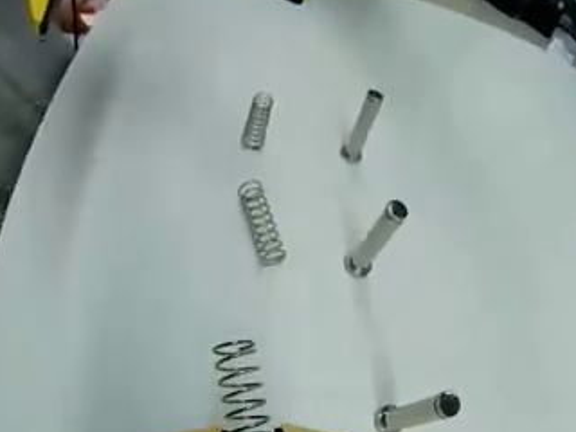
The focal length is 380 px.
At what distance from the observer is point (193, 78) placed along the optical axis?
12.08 inches

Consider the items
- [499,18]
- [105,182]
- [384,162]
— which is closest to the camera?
[105,182]

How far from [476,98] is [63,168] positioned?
0.42m

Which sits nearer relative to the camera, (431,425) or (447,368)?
(431,425)

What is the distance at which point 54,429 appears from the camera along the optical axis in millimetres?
136

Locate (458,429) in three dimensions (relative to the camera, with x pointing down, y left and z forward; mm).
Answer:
(115, -101, 176)

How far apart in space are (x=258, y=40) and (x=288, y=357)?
313 millimetres

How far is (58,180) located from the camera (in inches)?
8.67

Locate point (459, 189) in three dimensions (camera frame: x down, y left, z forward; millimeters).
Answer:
(-24, -140, 289)

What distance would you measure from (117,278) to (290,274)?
9.6 cm

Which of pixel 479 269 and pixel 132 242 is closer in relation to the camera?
pixel 132 242

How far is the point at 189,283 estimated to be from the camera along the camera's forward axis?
19.7 cm

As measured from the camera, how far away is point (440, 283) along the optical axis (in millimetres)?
231

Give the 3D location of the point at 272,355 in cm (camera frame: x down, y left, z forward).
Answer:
(7.0, 0.7, 18.3)

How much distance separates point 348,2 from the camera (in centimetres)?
48.6

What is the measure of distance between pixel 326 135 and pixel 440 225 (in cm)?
10.8

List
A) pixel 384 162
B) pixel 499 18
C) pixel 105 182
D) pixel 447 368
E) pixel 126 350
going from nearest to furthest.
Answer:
pixel 126 350
pixel 447 368
pixel 105 182
pixel 384 162
pixel 499 18

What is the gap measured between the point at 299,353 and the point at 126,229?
12.1 centimetres

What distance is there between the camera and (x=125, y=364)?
164 millimetres

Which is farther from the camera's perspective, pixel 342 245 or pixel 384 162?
pixel 384 162

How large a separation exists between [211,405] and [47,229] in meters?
0.14

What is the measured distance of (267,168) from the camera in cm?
25.8

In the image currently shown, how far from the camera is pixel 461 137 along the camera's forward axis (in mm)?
335
